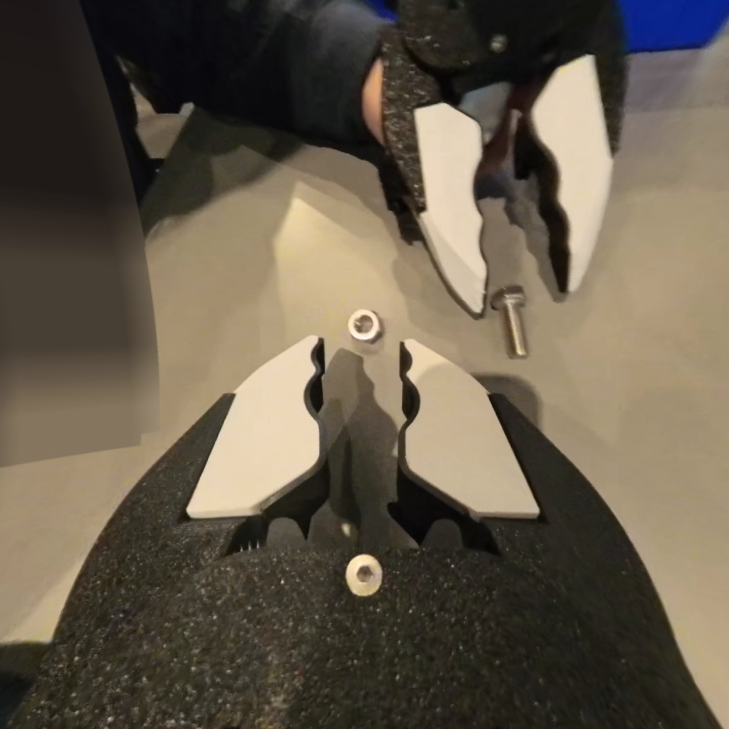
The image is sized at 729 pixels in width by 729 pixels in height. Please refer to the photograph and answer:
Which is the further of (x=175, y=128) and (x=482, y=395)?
(x=175, y=128)

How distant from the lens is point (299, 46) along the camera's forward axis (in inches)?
8.00

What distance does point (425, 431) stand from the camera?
0.261ft

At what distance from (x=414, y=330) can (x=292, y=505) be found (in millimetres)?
125

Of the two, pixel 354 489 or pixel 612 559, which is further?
pixel 354 489

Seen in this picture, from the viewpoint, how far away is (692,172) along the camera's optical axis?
0.198 m

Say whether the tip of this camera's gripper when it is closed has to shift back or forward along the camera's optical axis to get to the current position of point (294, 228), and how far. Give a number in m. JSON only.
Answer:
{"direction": "forward", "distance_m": 0.070}

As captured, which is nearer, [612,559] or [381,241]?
[612,559]

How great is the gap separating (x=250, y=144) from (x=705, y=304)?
0.331 m

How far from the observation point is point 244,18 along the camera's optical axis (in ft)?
0.684

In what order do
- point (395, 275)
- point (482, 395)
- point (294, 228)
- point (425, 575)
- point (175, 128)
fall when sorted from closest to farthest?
1. point (425, 575)
2. point (482, 395)
3. point (395, 275)
4. point (294, 228)
5. point (175, 128)

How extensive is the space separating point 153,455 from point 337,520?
0.331ft

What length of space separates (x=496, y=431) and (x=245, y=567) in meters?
0.063

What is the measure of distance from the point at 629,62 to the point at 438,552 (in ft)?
1.324

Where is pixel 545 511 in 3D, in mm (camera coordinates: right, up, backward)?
(36, -30, -62)

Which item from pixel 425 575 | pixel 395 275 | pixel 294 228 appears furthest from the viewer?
pixel 294 228

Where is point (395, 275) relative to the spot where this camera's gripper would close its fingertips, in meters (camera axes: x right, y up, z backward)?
(0.019, 0.045, -0.046)

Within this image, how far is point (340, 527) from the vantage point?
136 mm

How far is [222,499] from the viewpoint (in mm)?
64

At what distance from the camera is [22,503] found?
153mm

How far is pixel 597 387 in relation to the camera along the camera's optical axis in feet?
0.490

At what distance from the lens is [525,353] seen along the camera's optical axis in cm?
15.3

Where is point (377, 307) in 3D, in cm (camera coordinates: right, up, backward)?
(0.7, 3.3, -18.0)

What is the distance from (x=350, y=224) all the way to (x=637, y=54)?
29.4 centimetres

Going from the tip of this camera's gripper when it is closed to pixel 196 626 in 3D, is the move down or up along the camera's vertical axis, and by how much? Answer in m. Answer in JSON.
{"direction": "down", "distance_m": 0.047}

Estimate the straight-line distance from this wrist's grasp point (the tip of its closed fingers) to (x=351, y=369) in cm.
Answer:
2.7

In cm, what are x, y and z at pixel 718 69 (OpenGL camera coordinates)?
(27.5, 23.0, -23.8)
